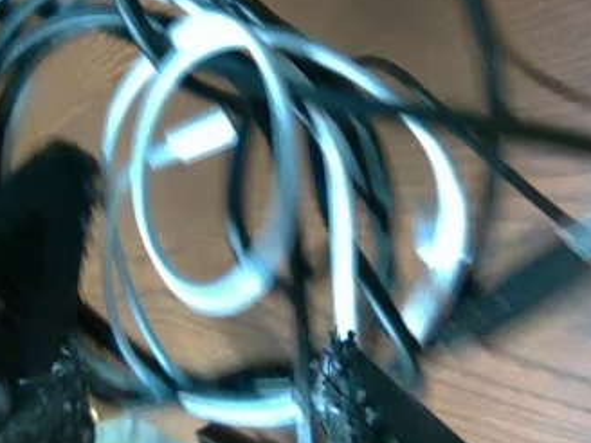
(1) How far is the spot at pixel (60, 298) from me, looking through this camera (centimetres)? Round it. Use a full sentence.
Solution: The range from the camera to the spot at pixel (60, 298) is 15 centimetres.
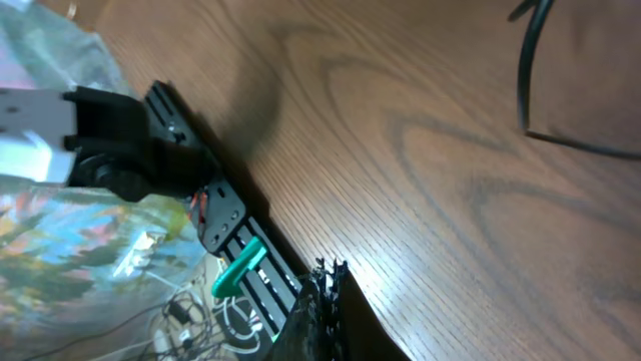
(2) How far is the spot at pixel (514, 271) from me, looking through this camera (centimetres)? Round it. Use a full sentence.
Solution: The range from the camera to the spot at pixel (514, 271) is 24 centimetres.
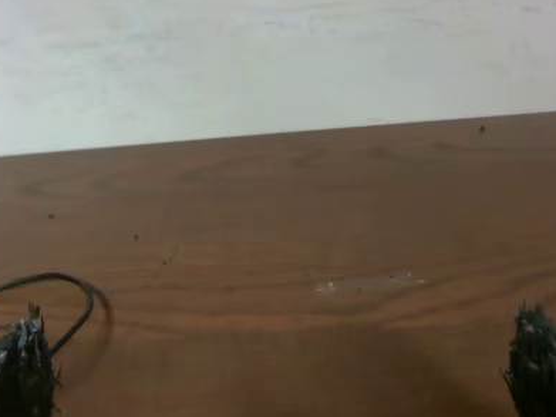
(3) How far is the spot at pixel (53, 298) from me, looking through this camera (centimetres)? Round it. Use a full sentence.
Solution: The range from the camera to the spot at pixel (53, 298) is 38 centimetres.
